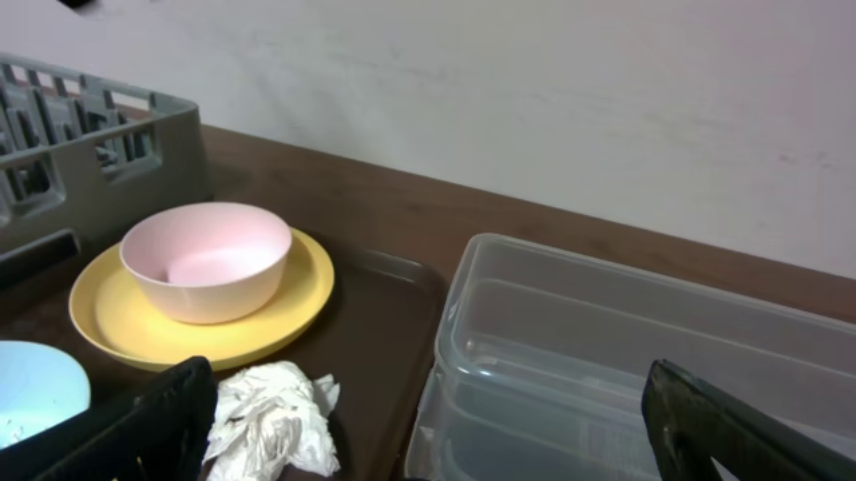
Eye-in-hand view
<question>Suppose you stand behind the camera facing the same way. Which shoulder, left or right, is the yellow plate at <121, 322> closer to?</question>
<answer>left</answer>
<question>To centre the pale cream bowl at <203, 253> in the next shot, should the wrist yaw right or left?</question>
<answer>left</answer>
